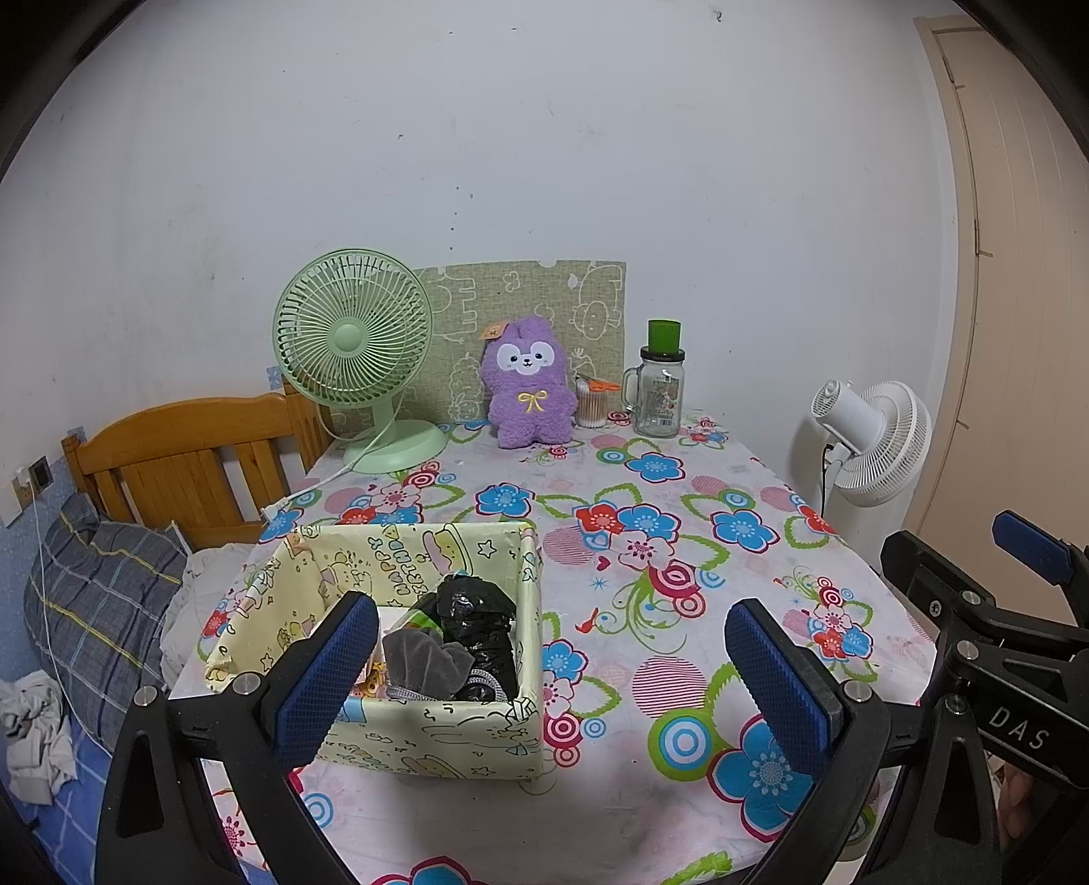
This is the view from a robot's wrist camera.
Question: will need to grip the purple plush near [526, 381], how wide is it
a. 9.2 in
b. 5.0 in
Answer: b. 5.0 in

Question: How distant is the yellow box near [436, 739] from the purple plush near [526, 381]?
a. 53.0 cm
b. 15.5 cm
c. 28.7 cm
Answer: a. 53.0 cm

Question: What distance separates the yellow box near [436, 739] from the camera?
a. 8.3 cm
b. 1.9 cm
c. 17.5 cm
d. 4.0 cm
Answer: c. 17.5 cm

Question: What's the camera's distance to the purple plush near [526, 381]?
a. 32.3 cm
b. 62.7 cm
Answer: b. 62.7 cm

